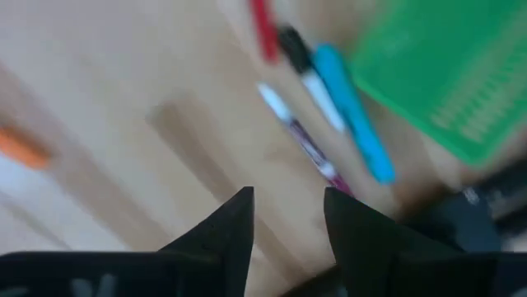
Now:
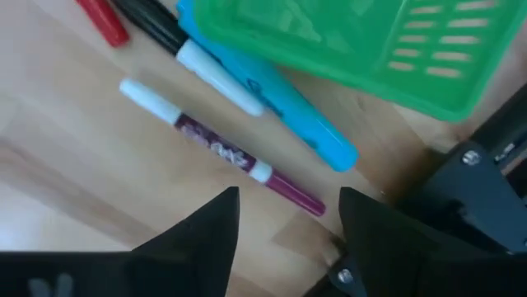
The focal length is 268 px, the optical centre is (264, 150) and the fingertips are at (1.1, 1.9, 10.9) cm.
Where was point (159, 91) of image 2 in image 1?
[282, 97]
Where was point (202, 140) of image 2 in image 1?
[300, 138]
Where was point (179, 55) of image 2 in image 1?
[306, 80]
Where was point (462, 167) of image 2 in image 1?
[463, 203]
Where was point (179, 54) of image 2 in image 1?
[305, 79]
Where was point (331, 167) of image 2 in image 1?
[375, 178]
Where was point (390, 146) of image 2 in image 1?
[417, 176]
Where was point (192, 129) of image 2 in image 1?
[296, 129]
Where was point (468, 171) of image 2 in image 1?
[467, 206]
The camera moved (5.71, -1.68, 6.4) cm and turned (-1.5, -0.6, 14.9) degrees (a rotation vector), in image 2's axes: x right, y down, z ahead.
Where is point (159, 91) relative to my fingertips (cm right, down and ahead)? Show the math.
Match in image 1: (282, 97)
Lens distortion: small
With the camera's turn undone = (282, 97) rotated by (1.5, 0.6, -14.9) degrees = (270, 86)
Parallax in x = 270 - 159 = 111 px
Pixels from centre = 270 - 264 = 6 px
Depth = (focal length * move right - pixels from centre * move ahead) / parallax = (268 * 5.71 - 6 * 6.4) / 111 = (1530.28 - 38.4) / 111 = 1491.88 / 111 = 13.4 cm
Right of the camera = (x - centre x) * depth / focal length = (159 - 264) * 13.4 / 268 = -5.2 cm
Down from the camera = (y - centre y) * depth / focal length = (91 - 150) * 13.4 / 268 = -3.0 cm
Offset = (right, down, depth) - fingertips = (-5.2, -3.0, 13.4) - (1.1, 1.9, 10.9) = (-6.3, -4.9, 2.5) cm
If I closed now, would that point be between the fingertips? no
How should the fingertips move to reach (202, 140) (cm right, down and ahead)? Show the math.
Match in image 1: (300, 138)
Lens distortion: small
With the camera's turn undone = (300, 138) rotated by (1.5, 0.6, -14.9) degrees = (298, 122)
Parallax in x = 298 - 202 = 96 px
Pixels from centre = 298 - 264 = 34 px
Depth = (focal length * move right - pixels from centre * move ahead) / parallax = (268 * 5.71 - 34 * 6.4) / 96 = (1530.28 - 217.6) / 96 = 1312.68 / 96 = 13.7 cm
Right of the camera = (x - centre x) * depth / focal length = (202 - 264) * 13.7 / 268 = -3.2 cm
Down from the camera = (y - centre y) * depth / focal length = (140 - 150) * 13.7 / 268 = -0.5 cm
Offset = (right, down, depth) - fingertips = (-3.2, -0.5, 13.7) - (1.1, 1.9, 10.9) = (-4.3, -2.4, 2.8) cm
If I closed now, would that point be between the fingertips? no
